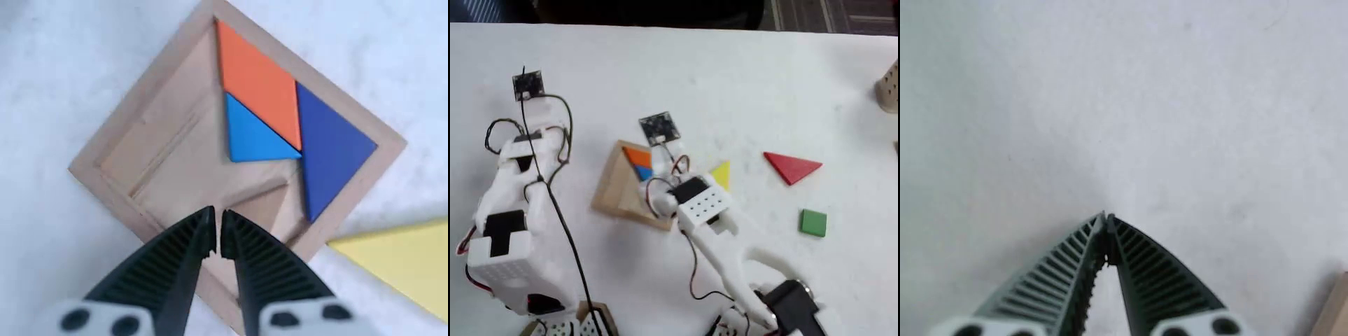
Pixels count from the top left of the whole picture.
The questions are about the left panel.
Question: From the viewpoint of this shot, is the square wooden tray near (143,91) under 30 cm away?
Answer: yes

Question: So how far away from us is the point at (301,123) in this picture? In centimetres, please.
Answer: approx. 15.2 cm

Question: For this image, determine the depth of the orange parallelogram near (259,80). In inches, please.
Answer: approx. 6.1 in

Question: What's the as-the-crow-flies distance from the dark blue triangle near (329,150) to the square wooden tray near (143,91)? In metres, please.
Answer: approx. 0.098 m

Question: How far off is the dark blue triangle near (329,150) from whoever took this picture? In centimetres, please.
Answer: approx. 14.9 cm

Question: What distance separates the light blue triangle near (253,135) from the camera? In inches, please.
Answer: approx. 6.1 in

